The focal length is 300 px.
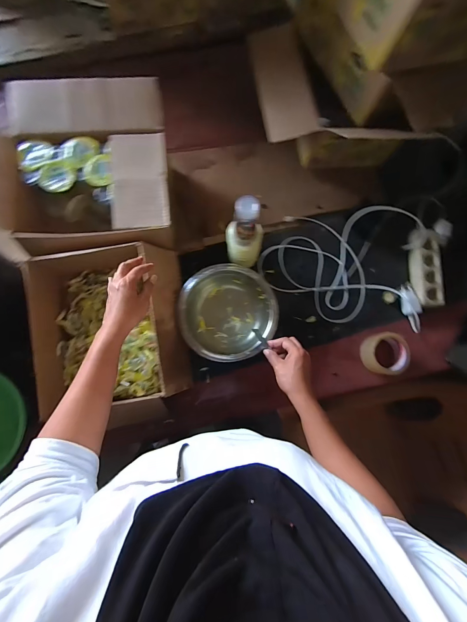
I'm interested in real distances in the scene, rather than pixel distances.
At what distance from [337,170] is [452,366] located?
58.2 cm

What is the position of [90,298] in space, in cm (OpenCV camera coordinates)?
(-34.9, -3.1, 72.3)

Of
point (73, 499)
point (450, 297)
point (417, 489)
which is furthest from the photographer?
point (417, 489)

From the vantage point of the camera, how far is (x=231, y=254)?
70.6 centimetres

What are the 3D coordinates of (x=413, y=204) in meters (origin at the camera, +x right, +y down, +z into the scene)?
(0.483, -0.285, 0.804)

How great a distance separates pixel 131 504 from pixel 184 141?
0.829m

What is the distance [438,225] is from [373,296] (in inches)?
10.49

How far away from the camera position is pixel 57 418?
392 mm

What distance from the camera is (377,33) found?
530 millimetres

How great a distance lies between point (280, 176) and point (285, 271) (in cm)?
26.2

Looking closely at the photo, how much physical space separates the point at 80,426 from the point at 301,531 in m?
0.308

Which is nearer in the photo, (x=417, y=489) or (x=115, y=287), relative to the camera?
(x=115, y=287)

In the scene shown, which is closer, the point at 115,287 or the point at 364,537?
the point at 364,537

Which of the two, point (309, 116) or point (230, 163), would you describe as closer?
point (309, 116)

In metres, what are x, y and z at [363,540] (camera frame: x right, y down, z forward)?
(0.102, 0.181, 0.232)

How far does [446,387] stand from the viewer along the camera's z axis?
3.232 ft

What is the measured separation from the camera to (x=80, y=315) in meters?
0.724

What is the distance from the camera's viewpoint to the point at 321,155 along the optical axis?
763 mm

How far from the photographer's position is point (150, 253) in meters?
0.638

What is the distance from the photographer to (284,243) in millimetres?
796

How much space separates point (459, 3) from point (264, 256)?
0.541m

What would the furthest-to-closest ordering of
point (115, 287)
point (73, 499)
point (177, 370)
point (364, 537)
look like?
1. point (177, 370)
2. point (115, 287)
3. point (73, 499)
4. point (364, 537)

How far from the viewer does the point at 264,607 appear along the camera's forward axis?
0.177 meters
